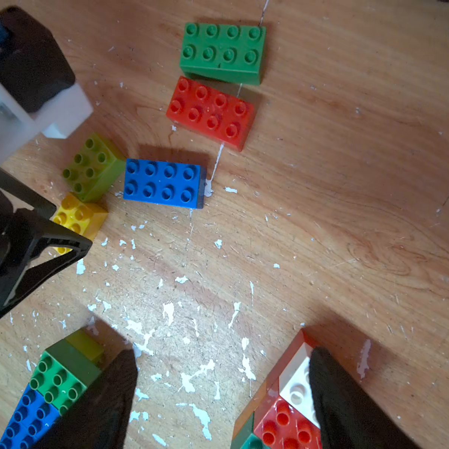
| measured depth of the blue brick at (160, 183) (m) | 0.205 |
| measured depth of the green brick at (222, 50) (m) | 0.192 |
| longest side of the green brick at (222, 50) (m) | 0.062 |
| the blue brick at (160, 183)–the green brick at (222, 50) distance (m) | 0.106 |
